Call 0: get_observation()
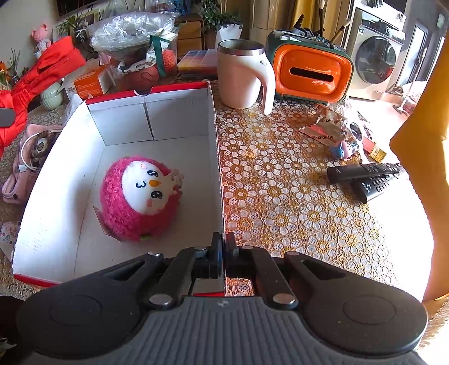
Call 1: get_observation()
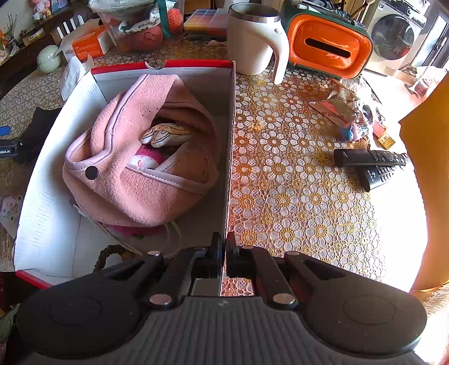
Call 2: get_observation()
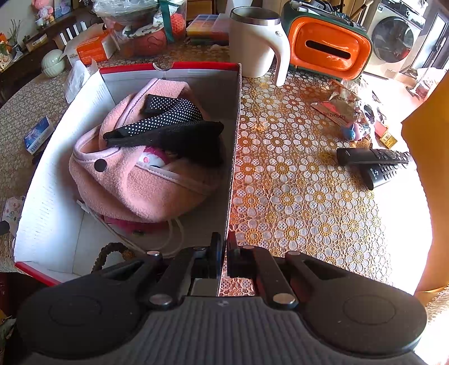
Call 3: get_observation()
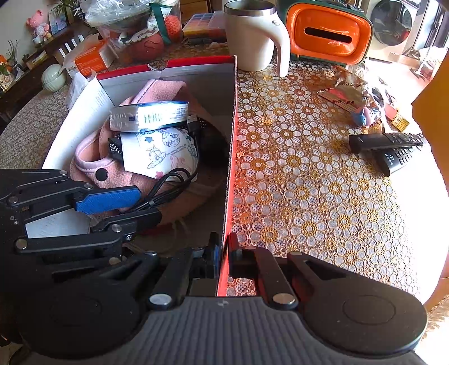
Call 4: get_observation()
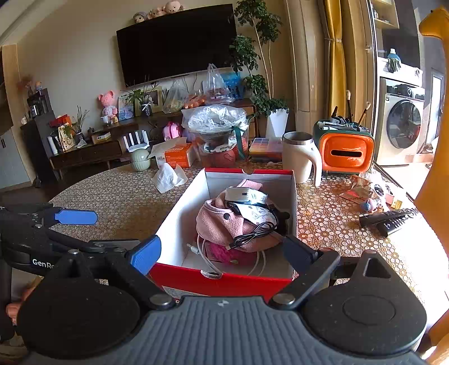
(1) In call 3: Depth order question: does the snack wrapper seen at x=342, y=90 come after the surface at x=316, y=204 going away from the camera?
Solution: yes
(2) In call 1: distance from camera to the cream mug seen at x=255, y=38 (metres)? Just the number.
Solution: 0.250
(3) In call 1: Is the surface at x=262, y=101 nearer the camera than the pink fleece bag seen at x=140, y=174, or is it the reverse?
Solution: pink fleece bag seen at x=140, y=174
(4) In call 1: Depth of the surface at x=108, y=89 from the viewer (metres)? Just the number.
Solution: 0.223
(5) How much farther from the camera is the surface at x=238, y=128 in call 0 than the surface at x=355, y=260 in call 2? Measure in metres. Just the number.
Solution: 0.105
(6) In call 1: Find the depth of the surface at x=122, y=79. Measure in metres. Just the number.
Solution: 0.211
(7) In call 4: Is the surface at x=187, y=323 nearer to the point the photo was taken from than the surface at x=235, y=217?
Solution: yes
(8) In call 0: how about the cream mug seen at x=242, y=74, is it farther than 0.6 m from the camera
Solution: no
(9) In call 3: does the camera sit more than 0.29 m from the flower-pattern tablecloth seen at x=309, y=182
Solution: no
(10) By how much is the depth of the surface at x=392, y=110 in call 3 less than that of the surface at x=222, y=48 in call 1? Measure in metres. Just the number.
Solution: 0.116
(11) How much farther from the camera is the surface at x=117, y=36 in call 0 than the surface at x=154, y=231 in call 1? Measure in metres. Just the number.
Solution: 0.042
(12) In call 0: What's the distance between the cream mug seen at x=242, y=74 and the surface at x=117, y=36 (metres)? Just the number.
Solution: 0.259
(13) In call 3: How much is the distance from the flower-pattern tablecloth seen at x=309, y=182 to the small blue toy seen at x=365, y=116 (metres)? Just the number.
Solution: 0.133
